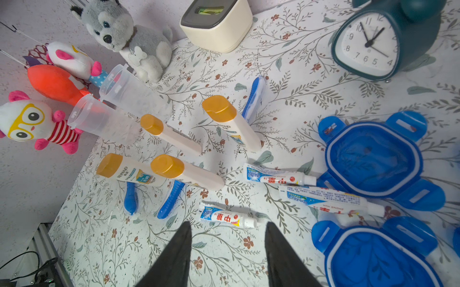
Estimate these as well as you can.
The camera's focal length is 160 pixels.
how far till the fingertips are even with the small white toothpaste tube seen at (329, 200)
3.0 inches.
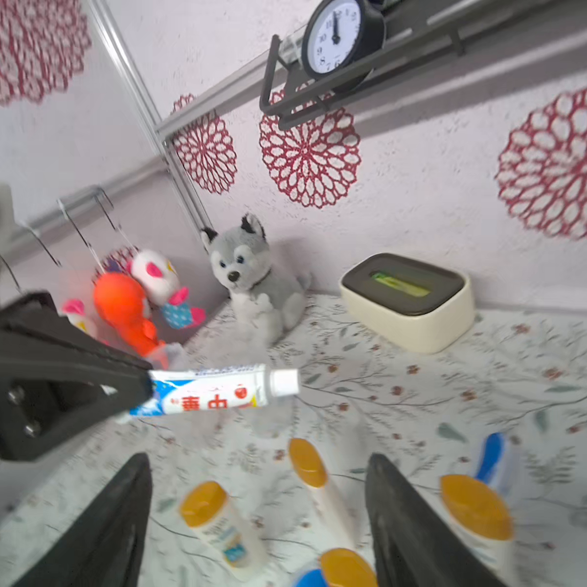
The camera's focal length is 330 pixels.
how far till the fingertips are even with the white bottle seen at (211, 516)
4.5 inches.
